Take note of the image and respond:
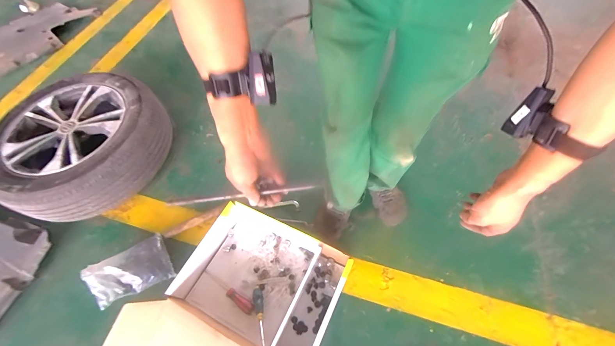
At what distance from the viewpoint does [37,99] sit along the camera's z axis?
1069 millimetres

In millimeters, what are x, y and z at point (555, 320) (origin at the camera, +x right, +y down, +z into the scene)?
(716, 425, 796)

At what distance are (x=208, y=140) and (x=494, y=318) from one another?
47.47 inches

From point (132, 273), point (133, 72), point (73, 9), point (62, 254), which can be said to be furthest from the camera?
point (73, 9)

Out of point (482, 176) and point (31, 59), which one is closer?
point (482, 176)

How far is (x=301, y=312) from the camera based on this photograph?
0.825 meters

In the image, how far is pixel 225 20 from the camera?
351 millimetres

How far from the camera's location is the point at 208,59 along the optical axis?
36.8 centimetres

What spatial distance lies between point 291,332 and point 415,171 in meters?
0.720

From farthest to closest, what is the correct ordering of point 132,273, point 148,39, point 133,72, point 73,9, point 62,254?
point 73,9
point 148,39
point 133,72
point 62,254
point 132,273

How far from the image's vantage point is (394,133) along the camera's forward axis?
2.192 ft

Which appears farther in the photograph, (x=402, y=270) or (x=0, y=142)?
(x=0, y=142)

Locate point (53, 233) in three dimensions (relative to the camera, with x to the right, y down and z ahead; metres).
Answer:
(-0.920, 0.220, 0.999)

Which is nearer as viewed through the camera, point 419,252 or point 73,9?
point 419,252

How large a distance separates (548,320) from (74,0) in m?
3.088

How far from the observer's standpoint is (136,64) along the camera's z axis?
1523 mm

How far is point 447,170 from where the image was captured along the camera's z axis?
3.548 ft

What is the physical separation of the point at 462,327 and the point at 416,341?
0.479 ft

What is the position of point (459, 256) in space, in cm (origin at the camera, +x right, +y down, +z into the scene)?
(49.2, 27.0, 89.1)

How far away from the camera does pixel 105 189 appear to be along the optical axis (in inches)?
37.62

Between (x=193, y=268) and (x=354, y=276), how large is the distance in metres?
0.503

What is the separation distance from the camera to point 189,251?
94.3 cm

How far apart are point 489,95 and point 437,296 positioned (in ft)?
2.995
